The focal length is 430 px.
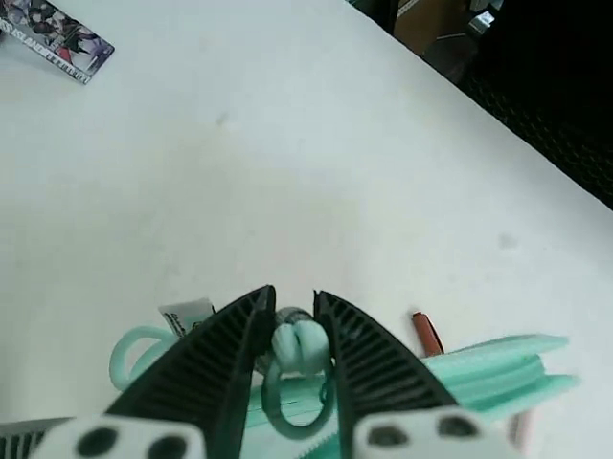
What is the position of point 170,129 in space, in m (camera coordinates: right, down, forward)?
(-0.132, -0.090, 0.388)

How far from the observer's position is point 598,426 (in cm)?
33.1

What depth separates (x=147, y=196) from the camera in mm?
363

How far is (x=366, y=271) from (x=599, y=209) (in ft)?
0.757

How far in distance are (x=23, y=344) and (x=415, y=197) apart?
32.9 centimetres

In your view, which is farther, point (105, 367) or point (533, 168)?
point (533, 168)

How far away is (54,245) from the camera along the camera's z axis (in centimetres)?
34.1

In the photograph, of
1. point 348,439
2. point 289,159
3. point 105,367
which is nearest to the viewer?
point 348,439

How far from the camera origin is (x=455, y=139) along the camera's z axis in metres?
0.415

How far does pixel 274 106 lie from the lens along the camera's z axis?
1.340 ft

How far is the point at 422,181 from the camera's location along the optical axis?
0.394 metres

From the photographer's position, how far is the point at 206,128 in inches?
15.45

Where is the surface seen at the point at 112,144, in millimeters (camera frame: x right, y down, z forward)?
(-178, -74, 378)

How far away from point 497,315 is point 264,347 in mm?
290

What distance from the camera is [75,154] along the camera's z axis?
37.1 cm

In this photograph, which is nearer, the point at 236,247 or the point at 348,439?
the point at 348,439

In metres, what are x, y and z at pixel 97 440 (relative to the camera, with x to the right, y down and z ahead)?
(-0.036, 0.035, 0.071)

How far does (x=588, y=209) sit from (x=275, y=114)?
0.303 meters

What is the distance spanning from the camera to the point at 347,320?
11.5 cm

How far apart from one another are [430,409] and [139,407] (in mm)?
55

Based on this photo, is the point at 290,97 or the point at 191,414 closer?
the point at 191,414

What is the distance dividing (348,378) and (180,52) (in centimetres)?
41.1

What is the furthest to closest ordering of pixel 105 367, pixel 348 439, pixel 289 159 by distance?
pixel 289 159 > pixel 105 367 > pixel 348 439
